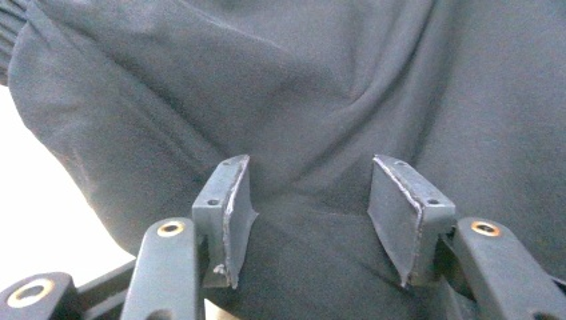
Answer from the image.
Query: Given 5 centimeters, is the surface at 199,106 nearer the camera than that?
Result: No.
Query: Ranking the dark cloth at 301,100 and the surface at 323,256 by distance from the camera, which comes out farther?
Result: The dark cloth at 301,100 is the more distant one.
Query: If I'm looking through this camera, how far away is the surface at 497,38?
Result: It's roughly 14.0 centimeters from the lens.
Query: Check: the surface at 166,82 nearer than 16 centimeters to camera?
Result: Yes.
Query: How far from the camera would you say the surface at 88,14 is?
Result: I'd say 11.9 centimeters.
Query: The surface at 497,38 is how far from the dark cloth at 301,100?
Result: Around 10.3 centimeters, point to point.
